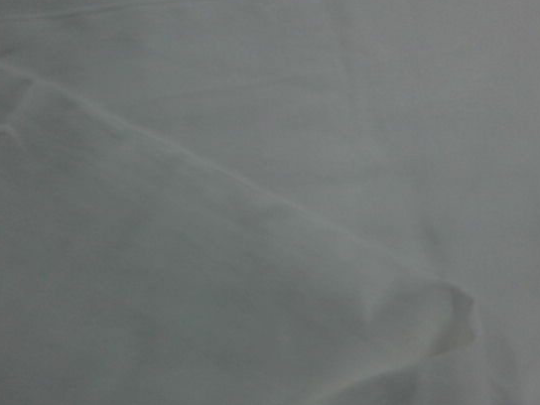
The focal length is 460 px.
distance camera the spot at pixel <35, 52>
0.177 m
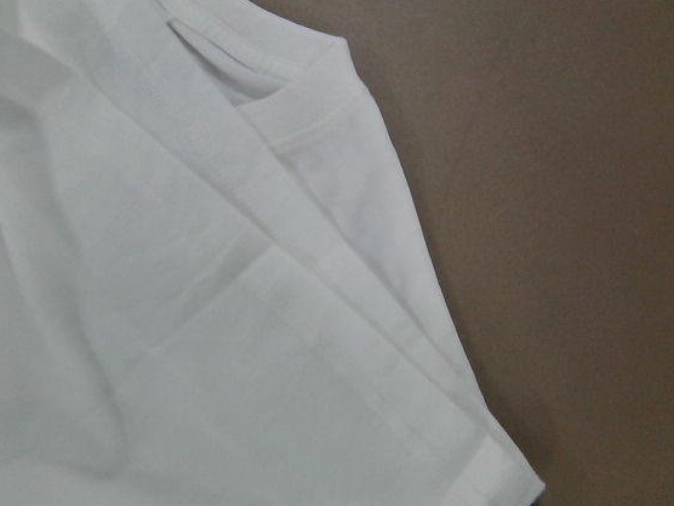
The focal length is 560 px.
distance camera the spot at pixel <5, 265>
0.237 m
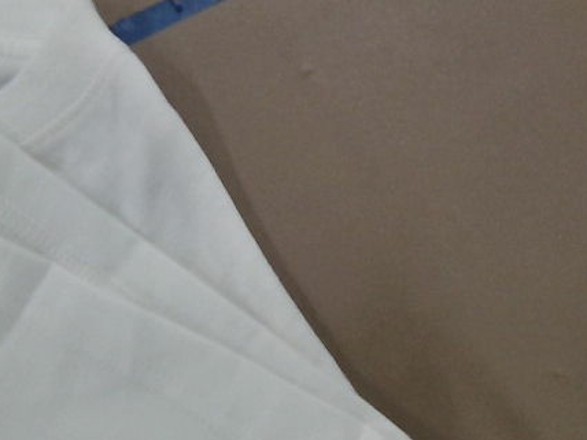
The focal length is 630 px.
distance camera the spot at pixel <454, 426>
0.186 m
